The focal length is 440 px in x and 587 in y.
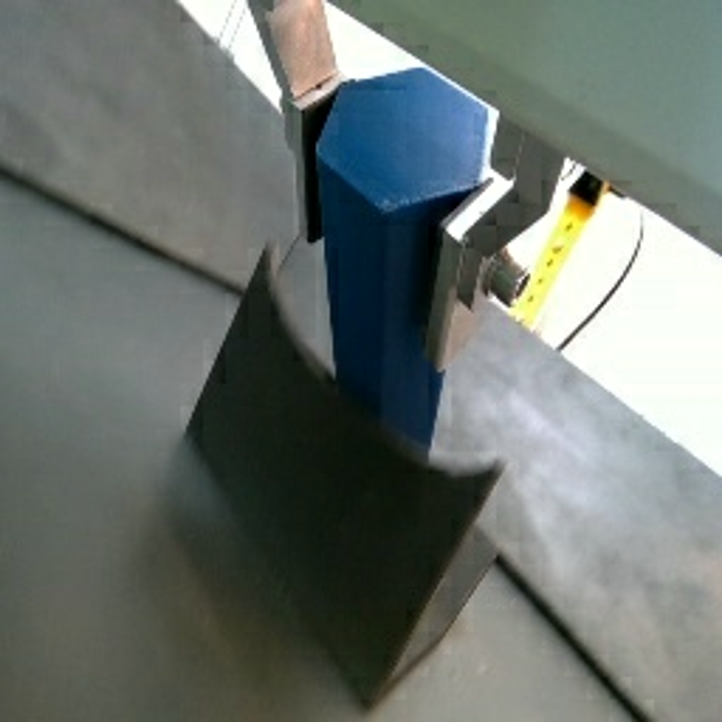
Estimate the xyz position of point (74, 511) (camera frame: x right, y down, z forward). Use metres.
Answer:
(-0.082, 0.033, 0.129)

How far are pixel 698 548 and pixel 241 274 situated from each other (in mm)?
447

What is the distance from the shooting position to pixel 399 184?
114 millimetres

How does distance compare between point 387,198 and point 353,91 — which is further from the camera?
point 353,91

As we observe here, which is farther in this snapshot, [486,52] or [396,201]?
[396,201]

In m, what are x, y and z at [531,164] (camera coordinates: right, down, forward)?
(0.038, -0.032, 0.094)

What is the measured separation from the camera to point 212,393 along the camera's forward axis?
19.7 centimetres

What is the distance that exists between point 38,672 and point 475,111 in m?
0.153

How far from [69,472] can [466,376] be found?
14.22 inches

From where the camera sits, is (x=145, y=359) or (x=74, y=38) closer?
(x=145, y=359)

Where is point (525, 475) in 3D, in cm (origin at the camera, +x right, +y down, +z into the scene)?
(14.9, 7.2, 37.7)

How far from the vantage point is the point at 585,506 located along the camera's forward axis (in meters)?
0.362

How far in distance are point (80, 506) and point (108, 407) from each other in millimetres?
54

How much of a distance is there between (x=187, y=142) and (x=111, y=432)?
31.8 centimetres

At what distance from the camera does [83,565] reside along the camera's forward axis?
0.118 meters

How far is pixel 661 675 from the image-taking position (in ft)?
0.970

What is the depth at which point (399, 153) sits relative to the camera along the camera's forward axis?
0.396 ft

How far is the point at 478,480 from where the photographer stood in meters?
0.136

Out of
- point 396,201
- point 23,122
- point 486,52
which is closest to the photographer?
point 486,52

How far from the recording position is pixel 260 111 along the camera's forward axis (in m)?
0.521

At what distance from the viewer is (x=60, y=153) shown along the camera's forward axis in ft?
1.041

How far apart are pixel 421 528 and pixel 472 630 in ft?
0.396

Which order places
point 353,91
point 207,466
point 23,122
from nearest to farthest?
point 353,91 → point 207,466 → point 23,122
